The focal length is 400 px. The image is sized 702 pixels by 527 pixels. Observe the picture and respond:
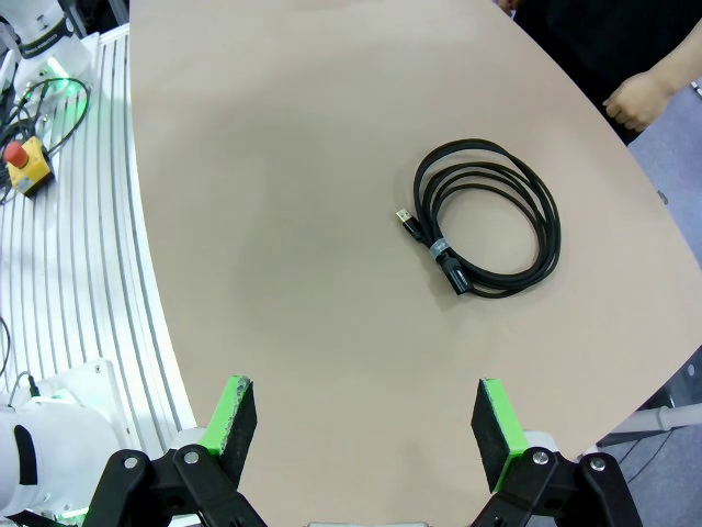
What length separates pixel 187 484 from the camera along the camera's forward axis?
0.257 ft

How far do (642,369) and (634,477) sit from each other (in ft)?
4.14

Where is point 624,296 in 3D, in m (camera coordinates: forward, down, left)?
(0.358, 0.027, -0.296)

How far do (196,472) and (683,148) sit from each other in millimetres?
2656

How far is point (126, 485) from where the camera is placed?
7.2 centimetres

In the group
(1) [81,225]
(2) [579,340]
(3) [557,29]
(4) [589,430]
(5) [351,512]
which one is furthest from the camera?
(3) [557,29]

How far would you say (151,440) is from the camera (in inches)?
16.85

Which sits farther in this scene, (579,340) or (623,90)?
(623,90)

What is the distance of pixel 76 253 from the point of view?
518 millimetres

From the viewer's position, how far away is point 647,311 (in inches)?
13.88

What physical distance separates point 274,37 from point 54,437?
57.5 centimetres

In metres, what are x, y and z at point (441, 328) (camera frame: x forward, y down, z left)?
(0.343, 0.050, -0.079)

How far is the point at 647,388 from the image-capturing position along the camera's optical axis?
0.32m

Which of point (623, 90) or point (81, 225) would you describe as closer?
point (623, 90)

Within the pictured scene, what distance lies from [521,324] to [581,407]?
10.4cm

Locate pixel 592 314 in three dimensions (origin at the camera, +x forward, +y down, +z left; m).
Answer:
(0.351, 0.043, -0.245)

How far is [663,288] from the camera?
0.36 m

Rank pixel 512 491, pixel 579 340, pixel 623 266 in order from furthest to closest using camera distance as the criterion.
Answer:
pixel 623 266
pixel 579 340
pixel 512 491

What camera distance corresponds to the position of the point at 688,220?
145.9 cm

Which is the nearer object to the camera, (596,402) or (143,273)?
(596,402)

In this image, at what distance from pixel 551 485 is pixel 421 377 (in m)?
0.25

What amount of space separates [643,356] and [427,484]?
0.27 metres

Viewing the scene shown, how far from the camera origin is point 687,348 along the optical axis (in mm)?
338
